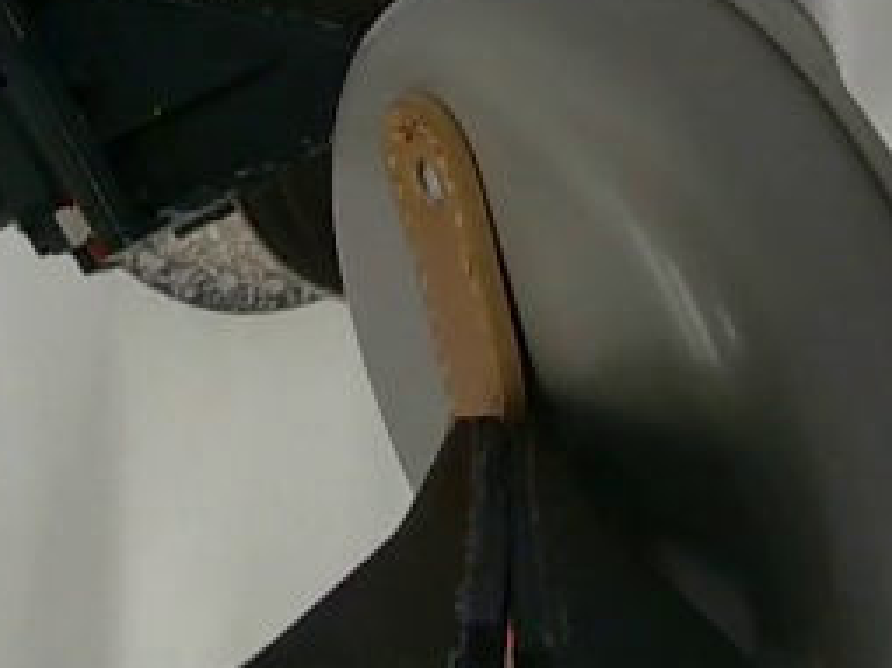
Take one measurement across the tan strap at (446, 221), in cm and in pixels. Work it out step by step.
True size ~ 3.4 cm
Opposite edges: (414, 100), (498, 418)
Apparent size = sqrt((498 - 414)**2 + (418 - 100)**2) = 329 px
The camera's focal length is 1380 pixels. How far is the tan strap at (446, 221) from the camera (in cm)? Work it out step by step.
Distance = focal length * true size / apparent size = 1380 * 3.4 / 329 = 14.3 cm
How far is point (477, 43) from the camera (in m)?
0.14
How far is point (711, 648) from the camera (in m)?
0.09
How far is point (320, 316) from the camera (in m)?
0.54
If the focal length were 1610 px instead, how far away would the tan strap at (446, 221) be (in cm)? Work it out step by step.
Distance = focal length * true size / apparent size = 1610 * 3.4 / 329 = 16.6 cm
